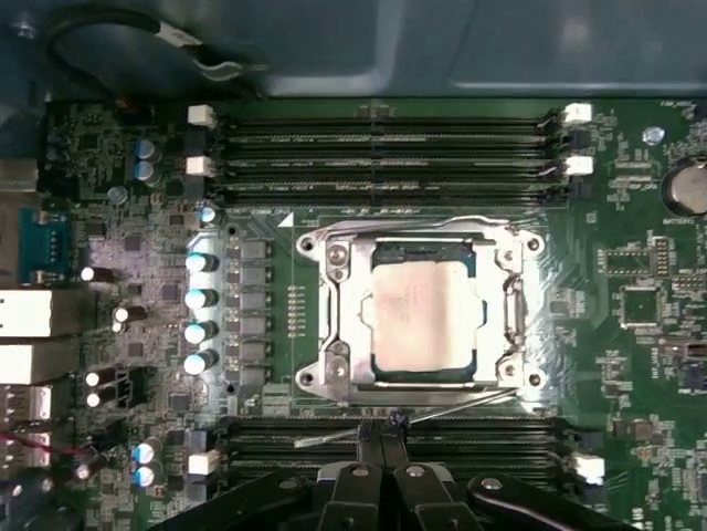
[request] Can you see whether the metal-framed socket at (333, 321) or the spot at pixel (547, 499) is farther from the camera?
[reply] The metal-framed socket at (333, 321).
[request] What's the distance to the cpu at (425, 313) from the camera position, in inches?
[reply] 6.9 in.
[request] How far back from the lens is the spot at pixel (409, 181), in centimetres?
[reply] 18.5 cm.
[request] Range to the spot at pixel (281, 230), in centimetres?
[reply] 18.6 cm.
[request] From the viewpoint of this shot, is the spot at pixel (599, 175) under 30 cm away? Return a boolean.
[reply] True
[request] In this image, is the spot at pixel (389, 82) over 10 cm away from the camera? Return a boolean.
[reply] True
